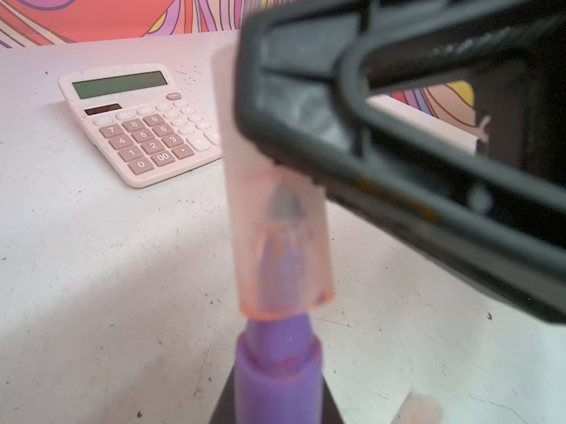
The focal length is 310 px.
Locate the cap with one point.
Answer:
(277, 255)

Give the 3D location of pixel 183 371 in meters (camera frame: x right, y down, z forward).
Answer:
(-0.056, 0.083, 0.173)

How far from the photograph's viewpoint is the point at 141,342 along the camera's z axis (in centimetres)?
17.9

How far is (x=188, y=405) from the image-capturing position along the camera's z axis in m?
0.163

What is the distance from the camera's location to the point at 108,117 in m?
0.288

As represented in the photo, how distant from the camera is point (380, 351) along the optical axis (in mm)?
210

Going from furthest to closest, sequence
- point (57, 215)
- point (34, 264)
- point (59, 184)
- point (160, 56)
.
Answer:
point (160, 56) → point (59, 184) → point (57, 215) → point (34, 264)

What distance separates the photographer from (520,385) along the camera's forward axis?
0.216 metres

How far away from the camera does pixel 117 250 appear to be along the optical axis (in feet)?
0.716

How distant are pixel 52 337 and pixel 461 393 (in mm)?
247

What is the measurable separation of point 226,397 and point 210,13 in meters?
0.765

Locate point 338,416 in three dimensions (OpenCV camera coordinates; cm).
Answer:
(1.1, 3.9, 6.5)

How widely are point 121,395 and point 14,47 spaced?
52.6cm

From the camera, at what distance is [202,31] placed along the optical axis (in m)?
0.673

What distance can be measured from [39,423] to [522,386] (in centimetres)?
28.4

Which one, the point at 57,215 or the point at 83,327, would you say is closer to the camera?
the point at 83,327

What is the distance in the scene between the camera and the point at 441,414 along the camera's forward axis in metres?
0.188

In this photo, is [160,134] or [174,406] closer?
[174,406]
